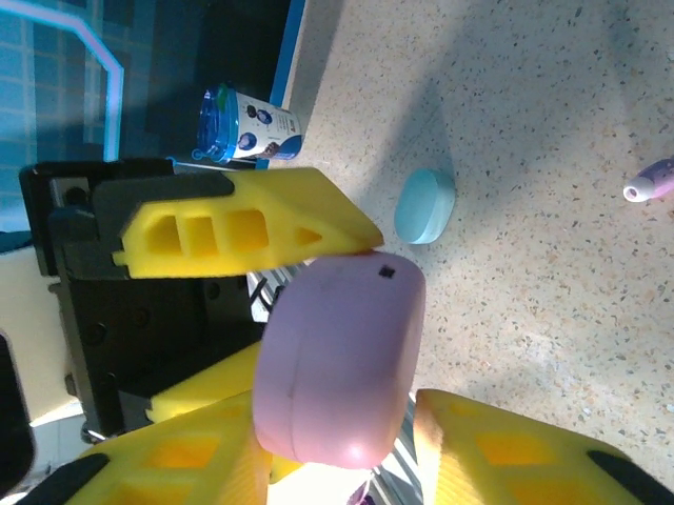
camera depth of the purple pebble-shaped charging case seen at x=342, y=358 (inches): 2.8
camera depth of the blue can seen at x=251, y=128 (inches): 19.1
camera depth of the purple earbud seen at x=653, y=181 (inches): 7.7
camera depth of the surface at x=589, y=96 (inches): 9.2
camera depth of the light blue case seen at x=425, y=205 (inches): 12.2
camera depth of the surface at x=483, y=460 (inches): 2.4
